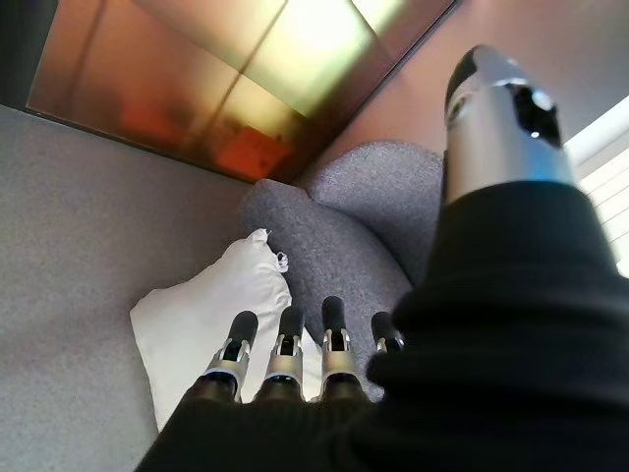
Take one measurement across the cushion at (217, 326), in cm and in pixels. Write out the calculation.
Actual size ≈ 35.0 cm
Opposite edges: (140, 351), (290, 303)
Apparent size = √((290 - 140)² + (351 - 303)²) = 157 px
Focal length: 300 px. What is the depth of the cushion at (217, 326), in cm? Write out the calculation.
Distance = focal length × actual size / apparent size = 300 × 35.0 / 157 = 66.9 cm
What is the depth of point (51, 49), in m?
0.854
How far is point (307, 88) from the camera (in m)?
1.347
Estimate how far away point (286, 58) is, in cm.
120.0
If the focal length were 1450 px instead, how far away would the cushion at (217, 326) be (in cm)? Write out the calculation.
Distance = focal length × actual size / apparent size = 1450 × 35.0 / 157 = 323.2 cm
